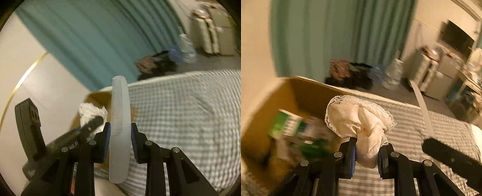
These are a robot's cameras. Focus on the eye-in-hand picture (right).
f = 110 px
* **farther-by the teal curtain near (338, 28) vs the spot at pixel (371, 109):** 39.2 inches
* **distance camera to the open cardboard box near (302, 94):** 11.6 inches
* **distance camera to the spot at pixel (318, 143):** 9.0 inches
* **the teal curtain near (338, 28) / the open cardboard box near (302, 94) distance:** 45.7 inches
* **depth to the spot at pixel (366, 14):** 55.1 inches
* **viewer distance to the spot at pixel (331, 113):** 4.5 inches
* **Euclidean the spot at pixel (403, 151)–the spot at pixel (331, 113):** 12.1 inches
* **nearest pick (the spot at pixel (314, 124), the spot at pixel (343, 127)):** The spot at pixel (343, 127)
